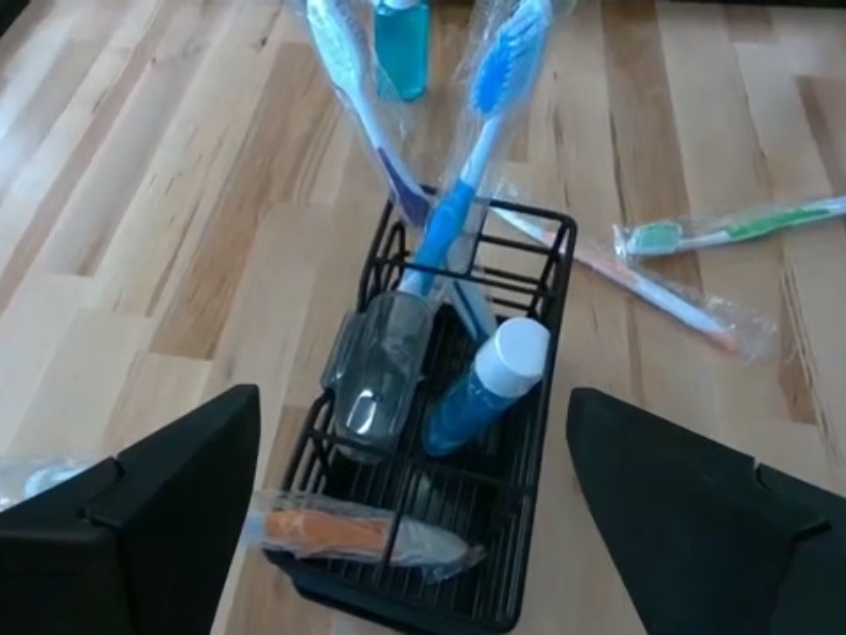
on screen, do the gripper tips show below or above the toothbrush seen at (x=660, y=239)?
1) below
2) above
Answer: 1
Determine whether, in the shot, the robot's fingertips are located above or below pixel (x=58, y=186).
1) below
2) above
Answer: 1
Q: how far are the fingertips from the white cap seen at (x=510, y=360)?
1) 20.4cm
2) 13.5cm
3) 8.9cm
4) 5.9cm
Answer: 3
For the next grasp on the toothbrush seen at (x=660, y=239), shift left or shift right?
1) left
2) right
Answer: 2
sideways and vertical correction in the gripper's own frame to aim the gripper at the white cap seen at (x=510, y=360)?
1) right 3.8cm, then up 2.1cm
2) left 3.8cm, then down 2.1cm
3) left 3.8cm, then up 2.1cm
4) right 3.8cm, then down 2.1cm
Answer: 4
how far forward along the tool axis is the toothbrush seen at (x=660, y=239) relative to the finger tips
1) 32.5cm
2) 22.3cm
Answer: 2
